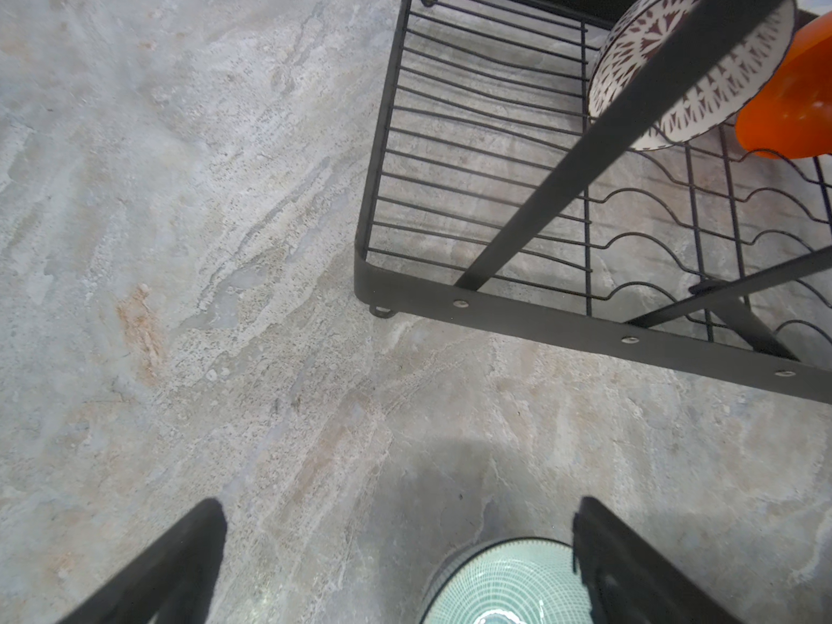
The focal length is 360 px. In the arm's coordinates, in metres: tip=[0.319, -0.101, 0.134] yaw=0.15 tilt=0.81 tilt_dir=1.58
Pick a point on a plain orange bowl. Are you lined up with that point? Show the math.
Plain orange bowl: pixel (803, 106)
Spot straight below the gripper: (364, 477)
Error right in the image ≈ 0.335 m
Error up in the image ≈ 0.250 m
Image right, in the arm's axes = (cos(yaw), sin(yaw)) = (cos(0.15), sin(0.15)) = (0.989, 0.149)
Image up, in the arm's axes = (-sin(yaw), cos(yaw)) = (-0.149, 0.989)
Move = error right × image right + error up × image up = 0.335 × (0.989, 0.149) + 0.250 × (-0.149, 0.989) = (0.294, 0.297) m
Goal = tip + move = (0.319, -0.101) + (0.294, 0.297) = (0.613, 0.196) m
Length of the move = √(0.294² + 0.297²) = 0.418 m
Lined up (within 0.02 m)? 0.418 ≥ 0.02, so no
